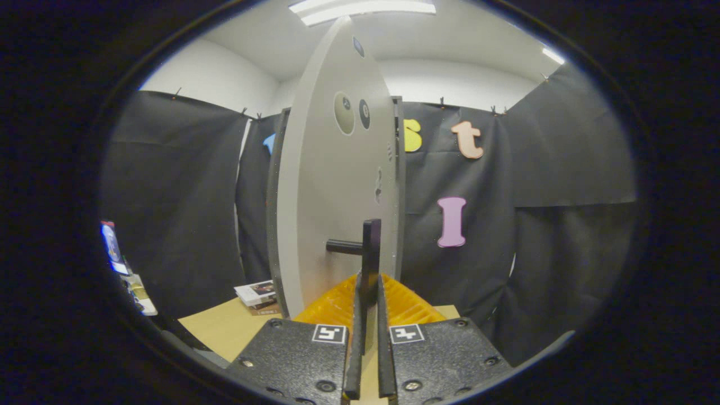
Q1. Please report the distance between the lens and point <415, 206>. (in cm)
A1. approximately 93.5 cm

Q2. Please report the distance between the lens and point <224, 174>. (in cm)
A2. approximately 89.7 cm

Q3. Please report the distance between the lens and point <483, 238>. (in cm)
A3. approximately 81.8 cm

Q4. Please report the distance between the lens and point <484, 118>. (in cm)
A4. approximately 83.0 cm

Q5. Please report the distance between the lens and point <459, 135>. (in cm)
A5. approximately 87.2 cm

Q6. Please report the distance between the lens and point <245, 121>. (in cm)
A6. approximately 99.0 cm

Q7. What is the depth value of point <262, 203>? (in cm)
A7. approximately 101.4 cm

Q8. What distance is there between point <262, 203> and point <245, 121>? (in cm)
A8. approximately 75.6 cm

